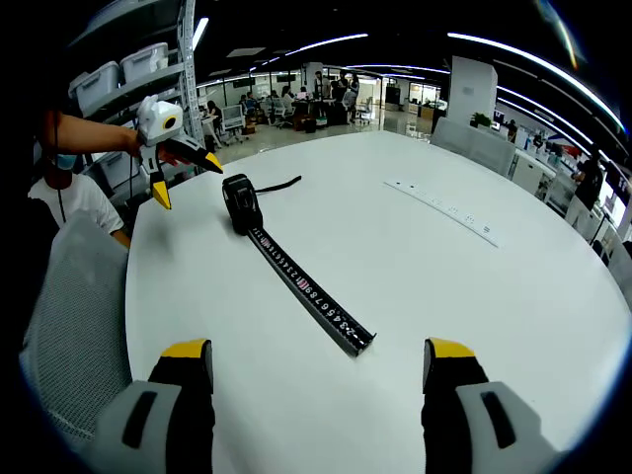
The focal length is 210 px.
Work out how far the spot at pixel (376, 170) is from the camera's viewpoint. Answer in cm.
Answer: 52.1
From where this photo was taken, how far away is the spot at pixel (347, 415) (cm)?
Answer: 13.7
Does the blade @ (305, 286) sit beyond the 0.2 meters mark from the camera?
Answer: yes
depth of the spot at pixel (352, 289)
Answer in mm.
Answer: 244
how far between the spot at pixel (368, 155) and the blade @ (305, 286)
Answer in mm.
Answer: 537
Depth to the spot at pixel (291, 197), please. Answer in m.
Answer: 0.416
